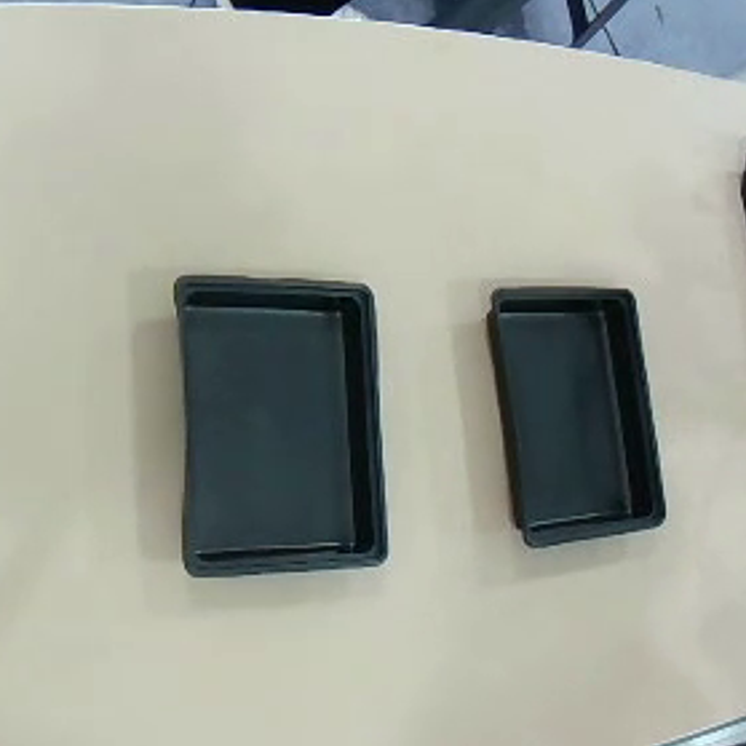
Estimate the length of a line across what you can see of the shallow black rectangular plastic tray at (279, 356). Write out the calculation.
Physical size ≈ 12.8 cm
Opposite edges: (187, 426), (379, 420)
Apparent size = √((379 - 187)² + (426 - 420)²) = 192 px
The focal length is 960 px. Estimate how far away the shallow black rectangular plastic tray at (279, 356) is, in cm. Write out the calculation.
Depth = focal length × physical size / apparent size = 960 × 12.8 / 192 = 64.0 cm
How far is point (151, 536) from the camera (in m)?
0.614
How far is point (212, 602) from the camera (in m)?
0.625
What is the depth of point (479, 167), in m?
0.704
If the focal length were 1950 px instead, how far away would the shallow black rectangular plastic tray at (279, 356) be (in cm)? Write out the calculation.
Depth = focal length × physical size / apparent size = 1950 × 12.8 / 192 = 130.0 cm
